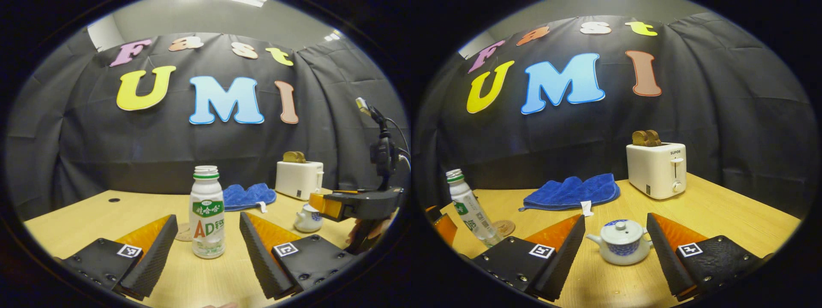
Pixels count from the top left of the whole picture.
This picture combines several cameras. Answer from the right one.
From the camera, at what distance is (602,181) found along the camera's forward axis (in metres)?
0.458

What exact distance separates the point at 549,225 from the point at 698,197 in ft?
1.342

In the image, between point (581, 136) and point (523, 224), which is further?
point (581, 136)

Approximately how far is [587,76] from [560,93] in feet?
0.467

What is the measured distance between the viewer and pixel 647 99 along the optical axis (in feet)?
1.832

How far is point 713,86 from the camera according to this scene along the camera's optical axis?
1.457 feet

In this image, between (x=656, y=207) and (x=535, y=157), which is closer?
(x=656, y=207)

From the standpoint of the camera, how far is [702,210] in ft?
0.831

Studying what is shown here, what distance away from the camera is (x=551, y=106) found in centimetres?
47.6

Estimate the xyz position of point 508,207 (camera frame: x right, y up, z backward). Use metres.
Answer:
(-0.376, -0.210, -0.324)

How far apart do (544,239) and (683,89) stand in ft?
2.496

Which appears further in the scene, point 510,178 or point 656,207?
point 510,178

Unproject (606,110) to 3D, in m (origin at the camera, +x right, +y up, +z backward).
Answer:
(-0.038, 0.199, -0.528)

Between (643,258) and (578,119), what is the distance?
0.533 m

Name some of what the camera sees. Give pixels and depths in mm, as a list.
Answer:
- crumpled blue cloth (570, 192): 370 mm
- white toaster (656, 170): 337 mm

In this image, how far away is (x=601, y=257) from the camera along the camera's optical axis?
16.4 centimetres

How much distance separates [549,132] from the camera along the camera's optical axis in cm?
49.2

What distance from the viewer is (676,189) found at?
0.332 meters
